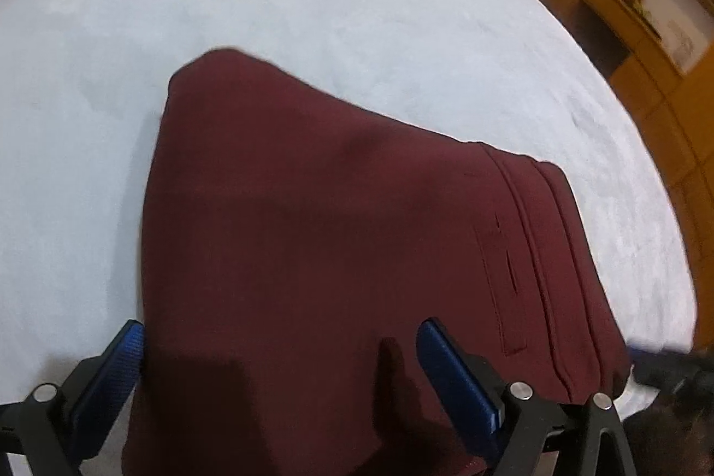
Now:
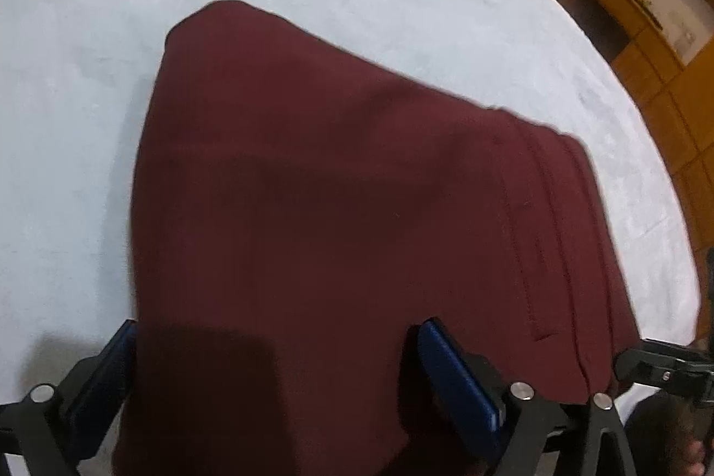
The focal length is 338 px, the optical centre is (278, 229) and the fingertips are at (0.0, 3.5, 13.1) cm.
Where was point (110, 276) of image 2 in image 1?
[120, 294]
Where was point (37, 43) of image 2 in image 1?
[48, 71]
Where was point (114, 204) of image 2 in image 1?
[125, 230]
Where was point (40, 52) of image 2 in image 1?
[50, 81]
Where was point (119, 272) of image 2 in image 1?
[127, 290]
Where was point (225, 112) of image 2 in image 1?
[220, 156]
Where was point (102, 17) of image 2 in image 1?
[110, 47]
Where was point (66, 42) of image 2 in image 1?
[75, 72]
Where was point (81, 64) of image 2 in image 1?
[90, 95]
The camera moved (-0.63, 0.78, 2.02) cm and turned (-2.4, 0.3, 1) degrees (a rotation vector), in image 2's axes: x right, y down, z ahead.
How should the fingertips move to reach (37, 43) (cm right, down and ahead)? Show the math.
Same point in image 1: (48, 71)
Lens distortion: too large to triangulate
Depth ≈ 18.4 cm
Right of the camera ≈ -19.0 cm
Down from the camera ≈ -14.6 cm
Offset = (right, down, depth) - fingertips = (-19.0, -14.6, 18.4) - (0.0, 3.5, 13.1) = (-19.0, -18.1, 5.3) cm
Between the fingers? no
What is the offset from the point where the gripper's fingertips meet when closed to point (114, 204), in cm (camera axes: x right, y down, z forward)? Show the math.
Same point in image 1: (125, 230)
Lens distortion: too large to triangulate
Depth ≈ 15.2 cm
Right of the camera ≈ -8.1 cm
Down from the camera ≈ -1.2 cm
Offset = (right, down, depth) - fingertips = (-8.1, -1.2, 15.2) - (0.0, 3.5, 13.1) = (-8.1, -4.7, 2.1) cm
Between the fingers? no
